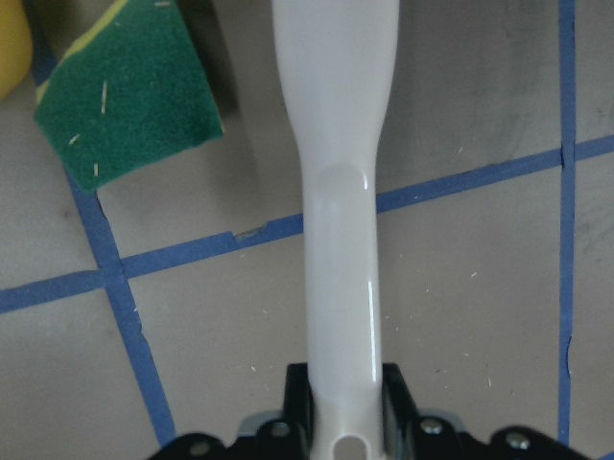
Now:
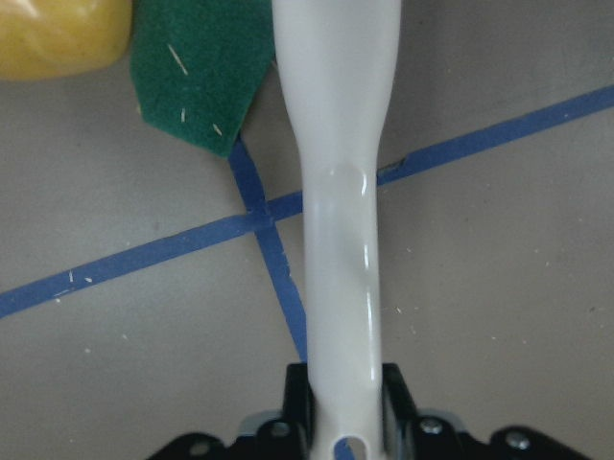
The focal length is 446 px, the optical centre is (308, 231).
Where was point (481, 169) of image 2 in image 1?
hidden
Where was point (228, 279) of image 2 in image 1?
[75, 333]
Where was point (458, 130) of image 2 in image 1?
hidden
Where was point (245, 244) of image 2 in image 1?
[93, 300]
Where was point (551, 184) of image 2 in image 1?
[402, 257]
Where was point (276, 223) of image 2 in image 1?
[129, 281]
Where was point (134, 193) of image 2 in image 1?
out of view
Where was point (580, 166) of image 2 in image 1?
[429, 243]
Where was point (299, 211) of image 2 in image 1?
[154, 270]
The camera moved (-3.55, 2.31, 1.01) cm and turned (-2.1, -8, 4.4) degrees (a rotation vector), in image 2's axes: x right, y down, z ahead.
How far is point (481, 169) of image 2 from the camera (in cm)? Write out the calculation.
Match in image 1: hidden, so can't triangulate
Depth ≈ 20.5 cm
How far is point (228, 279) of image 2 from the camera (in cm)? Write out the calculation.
Match in image 1: (75, 333)
Lens distortion: small
With the camera's turn undone = (75, 333) rotated by (2.1, 8, -4.4) degrees = (158, 325)
Parallax in x = 158 - 228 = -70 px
Pixels from centre = 158 - 308 = -150 px
Depth = (focal length * move right - pixels from centre * move ahead) / parallax = (446 * (-3.55) - (-150) * 1.01) / (-70) = (-1583.3 - (-151.5)) / (-70) = -1431.8 / (-70) = 20.5 cm
